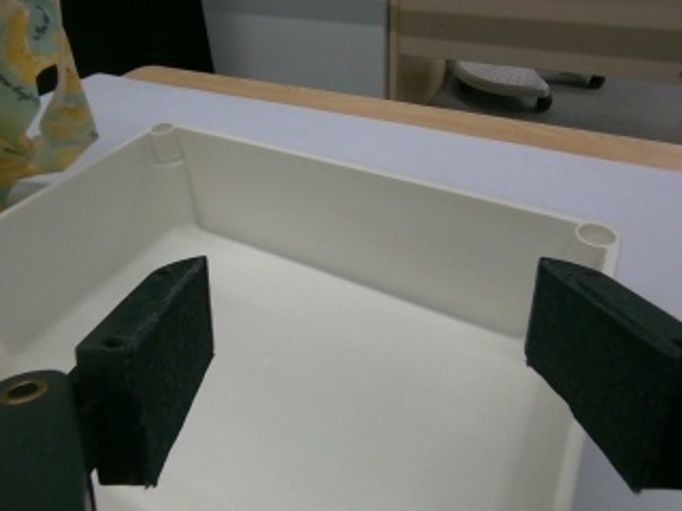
The surface at column 655, row 50 and the surface at column 280, row 24: which of them is farther from the lens? Answer: the surface at column 280, row 24
Checking: how far is the surface at column 634, row 69 from my camera right now? Answer: 48.4 inches
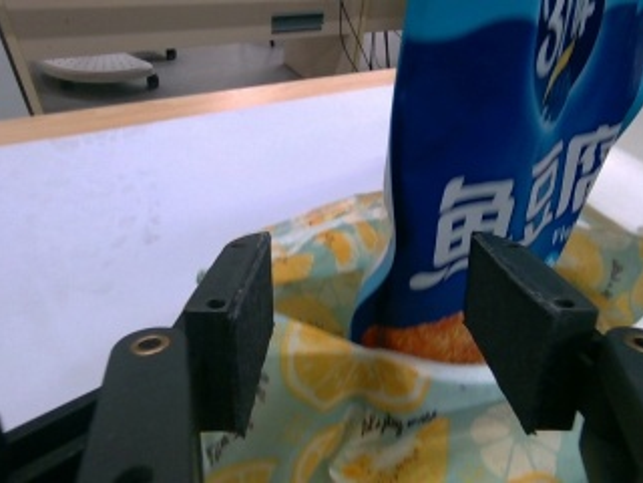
The surface at column 77, row 155 and the surface at column 151, row 45: which of them is farther from the lens? Answer: the surface at column 151, row 45
Checking: how far is the surface at column 258, row 282 from my camera right now? Answer: 3.6 inches
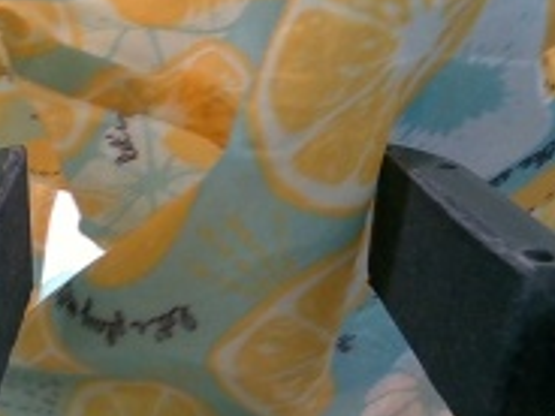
The surface at column 119, row 299 and the surface at column 535, row 70: which of them is farther from the lens? Answer: the surface at column 535, row 70
Checking: how far is the surface at column 40, row 91 from my camera right now? Answer: 4.3 inches
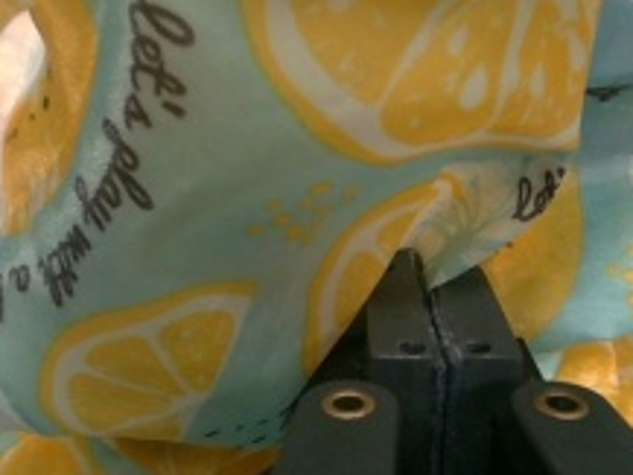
Checking: how far is the surface at column 584, row 467 from my camera right now? Answer: 2.3 inches
